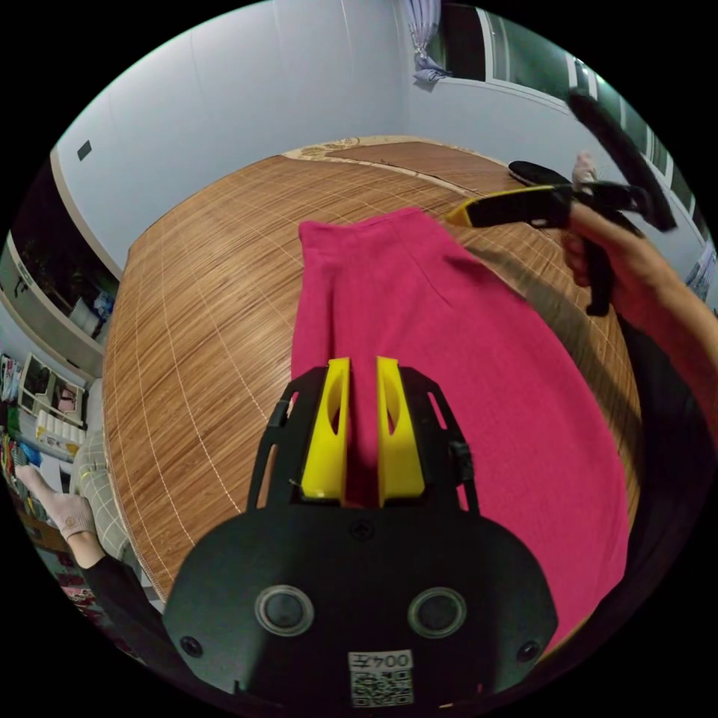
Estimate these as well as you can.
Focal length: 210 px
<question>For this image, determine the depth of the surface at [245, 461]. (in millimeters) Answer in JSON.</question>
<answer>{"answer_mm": 195}</answer>
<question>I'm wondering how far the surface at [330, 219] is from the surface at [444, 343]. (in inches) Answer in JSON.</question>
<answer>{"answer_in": 14.2}</answer>
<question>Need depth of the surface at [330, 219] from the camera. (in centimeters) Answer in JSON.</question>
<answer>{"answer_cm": 38.6}</answer>
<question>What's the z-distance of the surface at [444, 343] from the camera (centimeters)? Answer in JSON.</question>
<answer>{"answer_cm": 24.1}</answer>
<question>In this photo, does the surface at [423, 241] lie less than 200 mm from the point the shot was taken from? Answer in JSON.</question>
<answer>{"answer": false}</answer>
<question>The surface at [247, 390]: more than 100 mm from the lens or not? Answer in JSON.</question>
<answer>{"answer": true}</answer>
